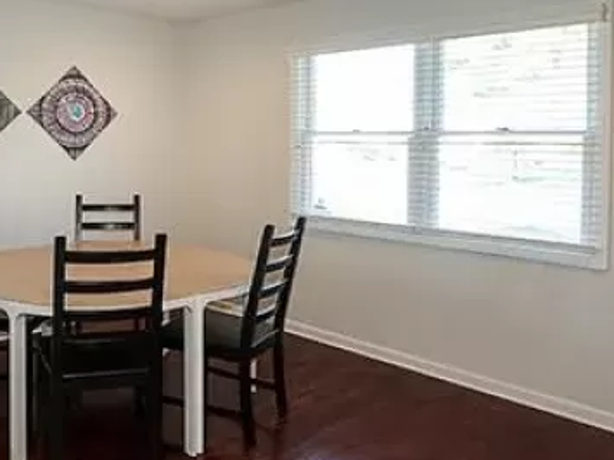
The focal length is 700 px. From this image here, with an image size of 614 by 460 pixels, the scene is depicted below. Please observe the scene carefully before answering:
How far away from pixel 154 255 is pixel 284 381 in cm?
141

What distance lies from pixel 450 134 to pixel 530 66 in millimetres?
548

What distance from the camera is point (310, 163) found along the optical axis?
15.6 ft

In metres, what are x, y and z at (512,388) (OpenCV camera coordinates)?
(1.04, 0.81, 4.00)

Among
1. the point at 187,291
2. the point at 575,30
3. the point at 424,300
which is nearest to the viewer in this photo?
the point at 187,291

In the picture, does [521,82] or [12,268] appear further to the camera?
[521,82]

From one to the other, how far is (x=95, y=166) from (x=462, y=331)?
2624 mm

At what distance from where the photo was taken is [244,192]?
16.8 ft

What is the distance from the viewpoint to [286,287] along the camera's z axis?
332cm

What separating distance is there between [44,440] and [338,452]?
127cm

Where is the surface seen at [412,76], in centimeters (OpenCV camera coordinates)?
(60, -90, 424)

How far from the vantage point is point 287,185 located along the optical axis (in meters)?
4.86

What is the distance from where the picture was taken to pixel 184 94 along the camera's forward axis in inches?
213

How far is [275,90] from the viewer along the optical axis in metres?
4.86

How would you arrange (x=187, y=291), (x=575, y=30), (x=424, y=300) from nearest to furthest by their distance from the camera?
(x=187, y=291), (x=575, y=30), (x=424, y=300)

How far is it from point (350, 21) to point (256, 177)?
1.28m

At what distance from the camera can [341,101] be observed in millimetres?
4573

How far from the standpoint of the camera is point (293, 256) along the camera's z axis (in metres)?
3.27

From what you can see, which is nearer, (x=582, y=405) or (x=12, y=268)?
(x=12, y=268)

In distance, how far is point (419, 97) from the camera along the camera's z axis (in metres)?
4.21

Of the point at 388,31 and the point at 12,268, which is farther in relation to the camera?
the point at 388,31

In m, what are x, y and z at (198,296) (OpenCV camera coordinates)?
(-0.46, 0.28, 2.96)

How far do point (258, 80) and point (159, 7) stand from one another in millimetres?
870
